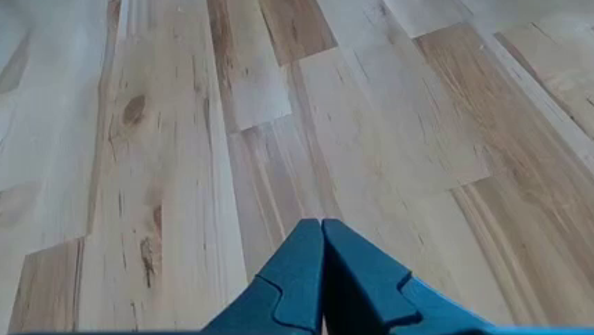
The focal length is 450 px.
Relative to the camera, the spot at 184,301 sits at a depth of 21.6 cm.
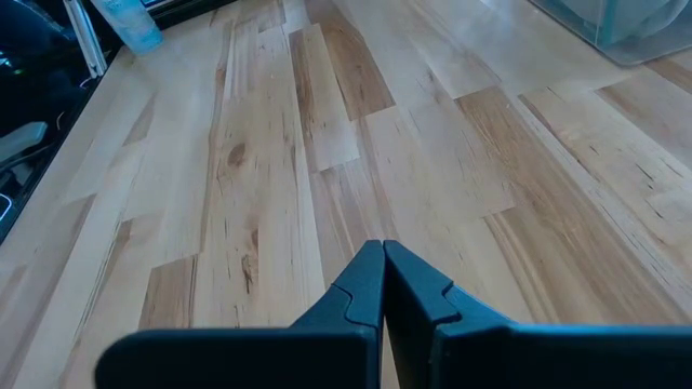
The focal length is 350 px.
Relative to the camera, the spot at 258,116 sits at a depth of 36.0 cm.
